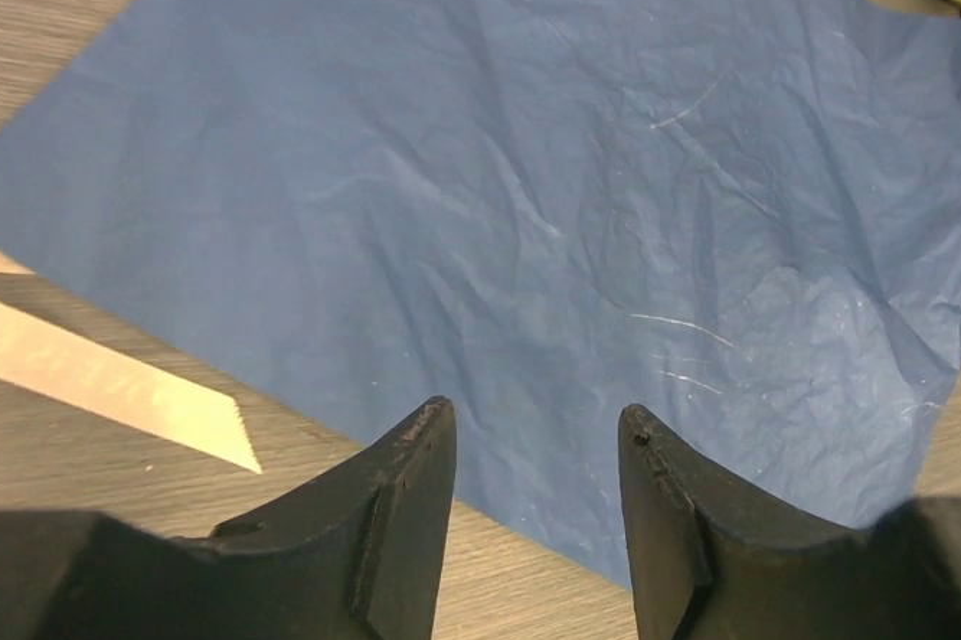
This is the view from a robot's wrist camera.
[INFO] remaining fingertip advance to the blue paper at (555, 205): 20.7 cm
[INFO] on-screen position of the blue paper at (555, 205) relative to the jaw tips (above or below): above
